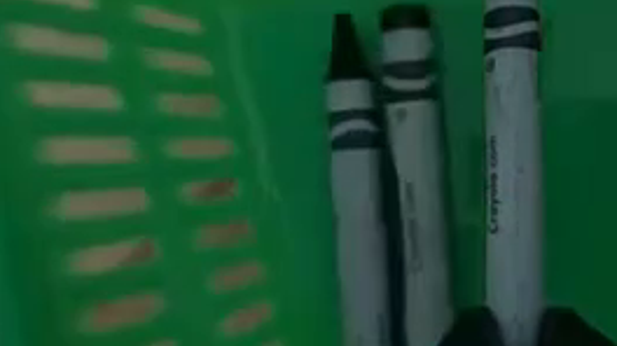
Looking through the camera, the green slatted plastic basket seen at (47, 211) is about 100 mm away.
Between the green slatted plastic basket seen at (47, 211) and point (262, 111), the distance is 46 mm.
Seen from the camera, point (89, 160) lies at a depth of 108 mm.
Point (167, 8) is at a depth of 128 mm.
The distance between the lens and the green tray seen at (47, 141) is 103 mm.
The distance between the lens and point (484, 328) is 94 mm.
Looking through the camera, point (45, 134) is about 103 mm away.
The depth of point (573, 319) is 96 mm.
